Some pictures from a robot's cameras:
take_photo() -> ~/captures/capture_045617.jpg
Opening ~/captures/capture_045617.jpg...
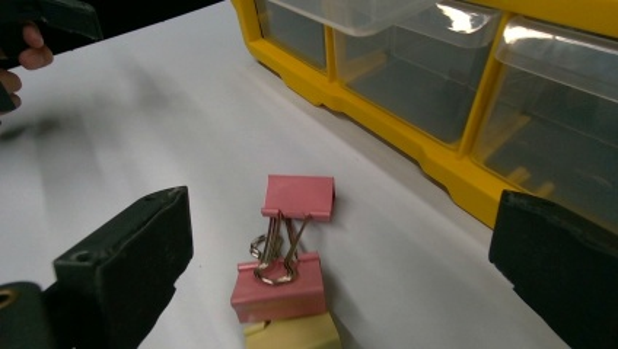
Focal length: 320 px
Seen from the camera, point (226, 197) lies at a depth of 220mm.
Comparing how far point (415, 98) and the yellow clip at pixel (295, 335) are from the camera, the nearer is the yellow clip at pixel (295, 335).
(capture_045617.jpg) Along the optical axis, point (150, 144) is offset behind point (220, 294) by 100mm.
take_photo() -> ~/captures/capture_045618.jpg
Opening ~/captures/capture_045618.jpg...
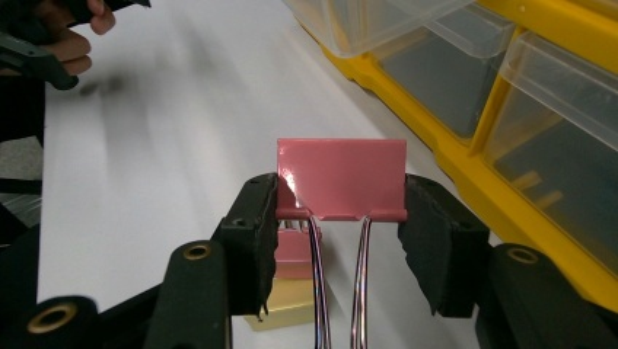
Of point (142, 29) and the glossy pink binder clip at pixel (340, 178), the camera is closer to the glossy pink binder clip at pixel (340, 178).
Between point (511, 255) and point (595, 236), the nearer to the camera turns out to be point (511, 255).
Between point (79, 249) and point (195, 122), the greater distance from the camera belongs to point (195, 122).
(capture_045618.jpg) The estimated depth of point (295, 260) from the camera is 167mm.
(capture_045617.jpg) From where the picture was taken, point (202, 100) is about 309mm away.
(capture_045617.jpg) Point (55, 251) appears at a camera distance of 206mm.
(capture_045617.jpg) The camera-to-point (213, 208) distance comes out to 214mm.
